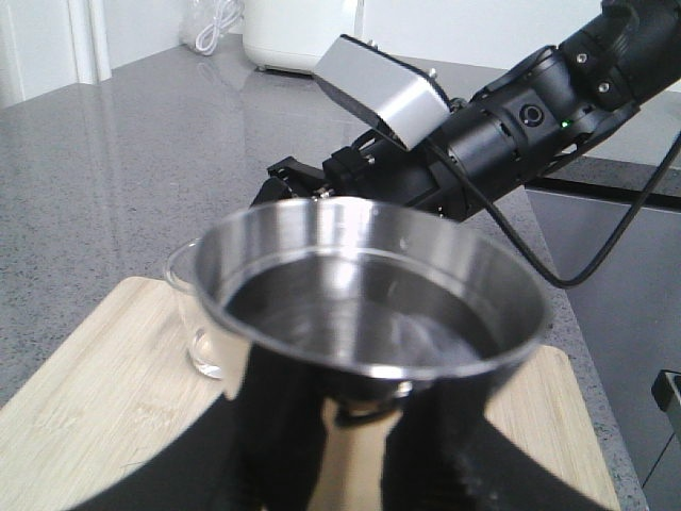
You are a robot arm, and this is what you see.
Measured from the camera, the spot at pixel (217, 67) is 0.95 m away.
Seen from the camera, the spot at pixel (395, 281) lies at a depth of 0.12 m.
The depth gap between the spot at pixel (347, 493) and the farther spot at pixel (536, 117) is 0.22 m.
